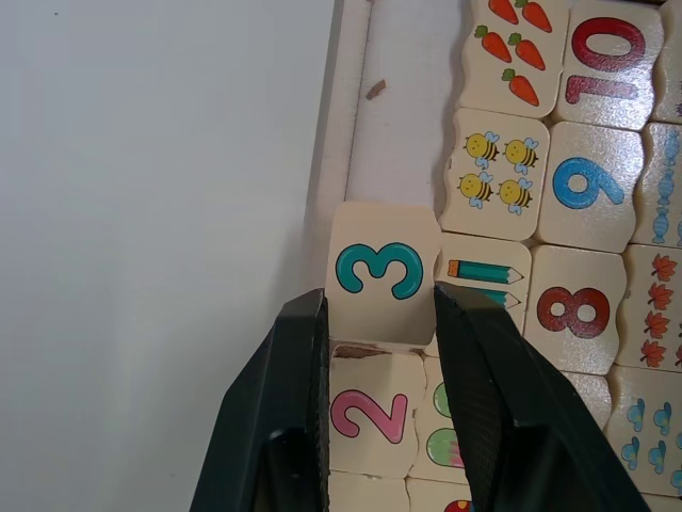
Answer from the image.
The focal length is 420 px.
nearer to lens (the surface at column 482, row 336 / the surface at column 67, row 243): the surface at column 482, row 336
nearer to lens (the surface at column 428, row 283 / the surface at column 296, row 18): the surface at column 428, row 283
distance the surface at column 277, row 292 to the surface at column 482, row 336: 6.5 cm
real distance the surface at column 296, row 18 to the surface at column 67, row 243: 9.5 cm
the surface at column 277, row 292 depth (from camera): 12.2 cm
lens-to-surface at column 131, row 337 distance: 12.2 cm
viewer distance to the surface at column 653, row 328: 12.0 cm
